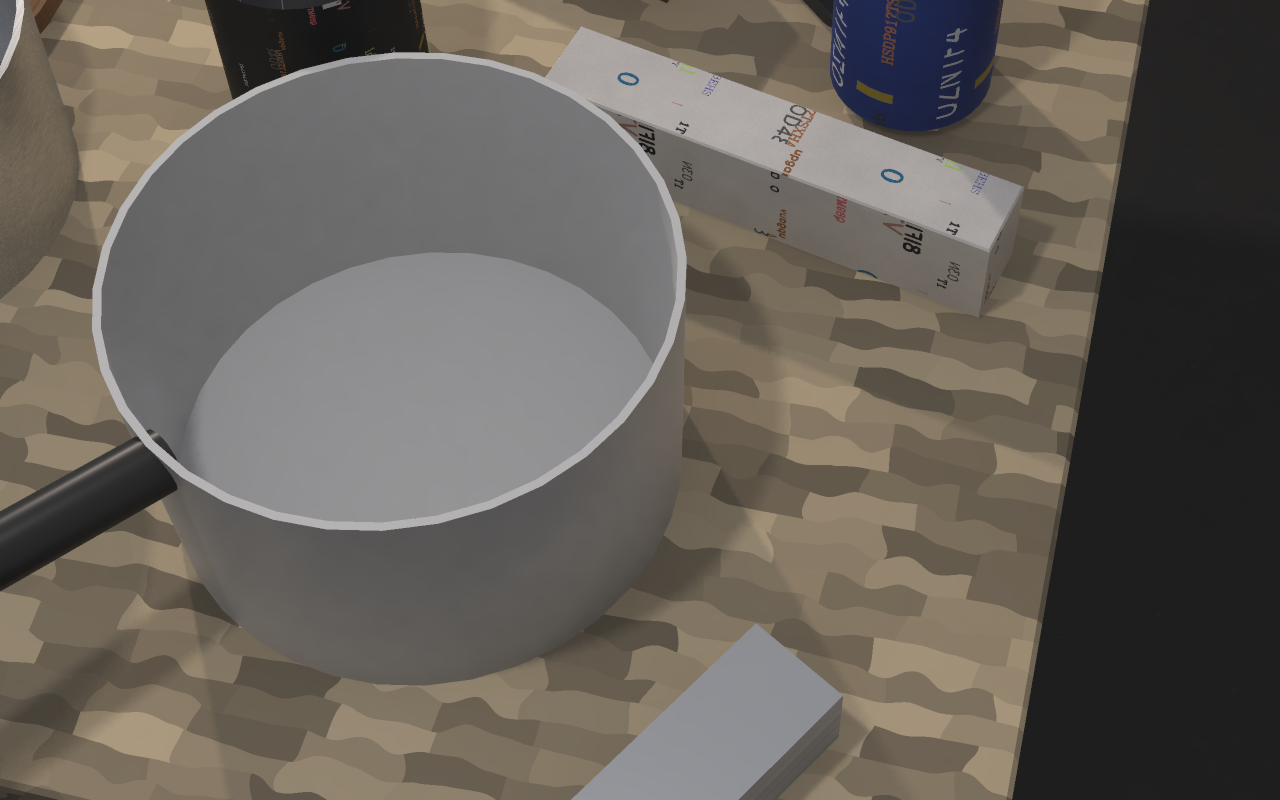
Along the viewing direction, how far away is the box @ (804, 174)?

32.8in

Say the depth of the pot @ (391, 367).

33.0in

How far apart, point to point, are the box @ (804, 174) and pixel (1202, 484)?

41.3in

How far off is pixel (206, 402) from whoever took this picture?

32.7in

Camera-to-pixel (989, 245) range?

32.0in

